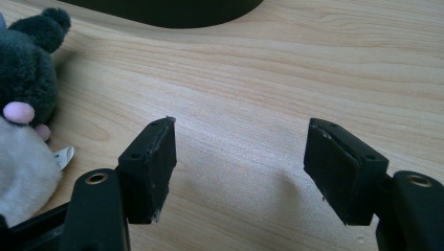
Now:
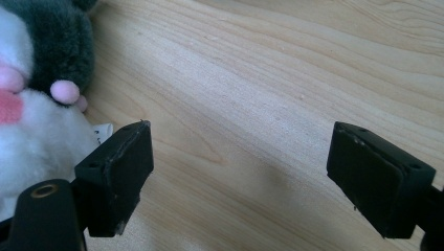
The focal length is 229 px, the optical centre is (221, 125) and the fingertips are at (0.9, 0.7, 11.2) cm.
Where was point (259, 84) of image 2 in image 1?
[217, 94]
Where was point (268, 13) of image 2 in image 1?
[219, 38]
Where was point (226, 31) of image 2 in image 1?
[183, 57]
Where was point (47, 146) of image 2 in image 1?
out of view
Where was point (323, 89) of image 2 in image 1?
[280, 89]
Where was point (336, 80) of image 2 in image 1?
[291, 79]
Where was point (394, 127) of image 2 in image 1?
[358, 110]
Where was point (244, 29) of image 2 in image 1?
[199, 53]
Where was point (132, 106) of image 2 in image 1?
[96, 130]
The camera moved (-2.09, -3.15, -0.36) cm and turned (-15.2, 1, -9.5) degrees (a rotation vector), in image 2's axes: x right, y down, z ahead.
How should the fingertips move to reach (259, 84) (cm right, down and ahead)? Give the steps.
Match in image 1: (217, 94)
Lens distortion: small
Without the rotation = (217, 94) rotated by (15.2, -1, 9.5) degrees = (223, 28)
Disparity in y = 28 − 84 = -56 px
Pixels from centre = 28 − 125 = -97 px
Depth = (focal length × move down − pixels from centre × move ahead) / disparity = (229 × (-3.15) − (-97) × (-0.36)) / (-56) = (-721.35 − 34.92) / (-56) = -756.27 / (-56) = 13.5 cm
Right of the camera = (x − centre x) × depth / focal length = (259 − 221) × 13.5 / 229 = 2.2 cm
Down from the camera = (y − centre y) × depth / focal length = (84 − 125) × 13.5 / 229 = -2.4 cm
From the fingertips = (right, down, depth) − fingertips = (2.2, -2.4, 13.5) − (0.9, 0.7, 11.2) = (1.3, -3.1, 2.3) cm
Would closing now pinch that exact spot? no
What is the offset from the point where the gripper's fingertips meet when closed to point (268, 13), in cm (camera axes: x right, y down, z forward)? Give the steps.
Match in image 1: (219, 38)
Lens distortion: small
Without the rotation = (219, 38) rotated by (15.2, -1, 9.5) degrees = (237, -40)
Disparity in y = -40 − 13 = -53 px
Pixels from centre = -40 − 125 = -165 px
Depth = (focal length × move down − pixels from centre × move ahead) / disparity = (229 × (-3.15) − (-165) × (-0.36)) / (-53) = (-721.35 − 59.4) / (-53) = -780.75 / (-53) = 14.7 cm
Right of the camera = (x − centre x) × depth / focal length = (268 − 221) × 14.7 / 229 = 3.0 cm
Down from the camera = (y − centre y) × depth / focal length = (13 − 125) × 14.7 / 229 = -7.2 cm
From the fingertips = (right, down, depth) − fingertips = (3.0, -7.2, 14.7) − (0.9, 0.7, 11.2) = (2.1, -7.9, 3.5) cm
Would closing now pinch that exact spot? no
